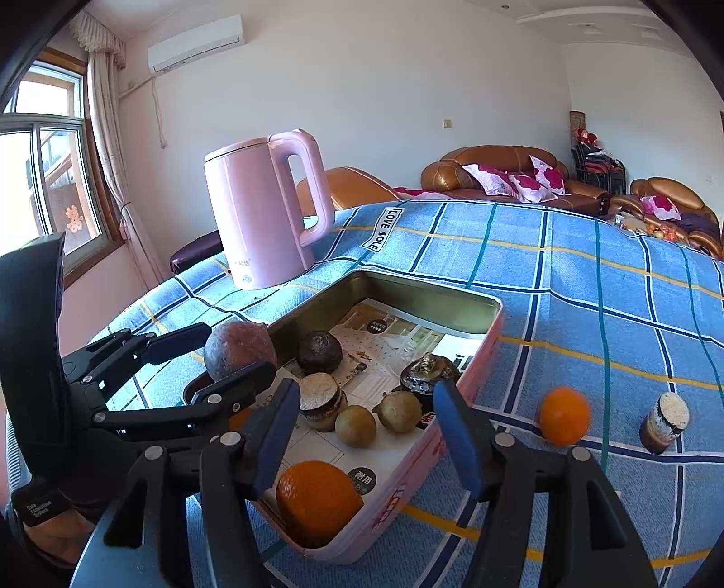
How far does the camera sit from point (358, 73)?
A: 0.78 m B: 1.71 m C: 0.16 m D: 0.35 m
B
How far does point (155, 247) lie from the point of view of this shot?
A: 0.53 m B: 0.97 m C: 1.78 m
C
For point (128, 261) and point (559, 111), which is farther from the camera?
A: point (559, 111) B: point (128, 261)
A
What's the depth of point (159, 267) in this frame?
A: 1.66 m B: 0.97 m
A
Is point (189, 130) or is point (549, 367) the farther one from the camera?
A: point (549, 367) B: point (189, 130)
B
